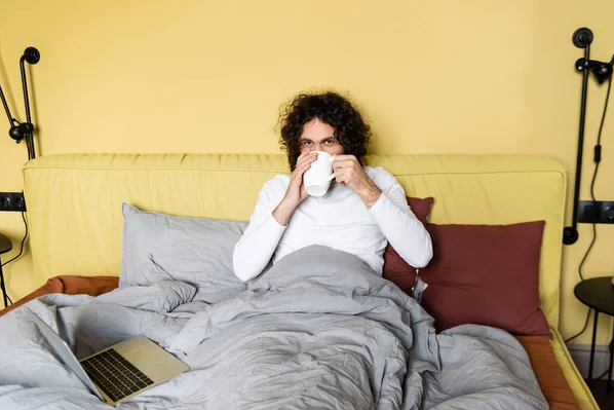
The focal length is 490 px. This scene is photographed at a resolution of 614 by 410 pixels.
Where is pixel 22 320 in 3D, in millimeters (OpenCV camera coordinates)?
(-700, 283, 1216)

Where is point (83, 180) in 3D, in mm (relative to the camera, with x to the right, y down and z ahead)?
(-883, -97, 1956)

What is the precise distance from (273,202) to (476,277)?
0.69 metres

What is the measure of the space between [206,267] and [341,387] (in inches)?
33.3

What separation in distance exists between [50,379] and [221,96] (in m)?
1.25

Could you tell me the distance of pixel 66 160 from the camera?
6.53ft

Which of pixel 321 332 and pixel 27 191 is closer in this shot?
pixel 321 332

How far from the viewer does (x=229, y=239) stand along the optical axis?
1.74 m

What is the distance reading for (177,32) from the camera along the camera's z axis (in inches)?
78.5

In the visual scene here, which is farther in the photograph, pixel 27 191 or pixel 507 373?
pixel 27 191

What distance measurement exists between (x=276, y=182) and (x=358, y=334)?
0.70 meters

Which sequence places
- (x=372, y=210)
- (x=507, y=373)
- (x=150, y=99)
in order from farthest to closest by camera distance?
(x=150, y=99)
(x=372, y=210)
(x=507, y=373)

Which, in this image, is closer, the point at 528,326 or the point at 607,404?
the point at 528,326

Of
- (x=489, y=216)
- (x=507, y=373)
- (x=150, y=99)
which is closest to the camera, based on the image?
(x=507, y=373)

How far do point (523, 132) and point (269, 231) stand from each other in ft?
3.43

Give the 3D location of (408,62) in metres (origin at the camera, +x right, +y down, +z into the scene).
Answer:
(0.38, -0.54, 1.86)

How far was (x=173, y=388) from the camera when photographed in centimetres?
114

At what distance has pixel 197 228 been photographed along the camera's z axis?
178cm

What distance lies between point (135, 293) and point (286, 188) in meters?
0.59

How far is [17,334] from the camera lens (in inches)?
45.9

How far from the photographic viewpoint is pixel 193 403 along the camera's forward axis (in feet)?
3.57

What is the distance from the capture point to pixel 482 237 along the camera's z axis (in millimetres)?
1579

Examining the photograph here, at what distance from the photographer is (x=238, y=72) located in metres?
1.98
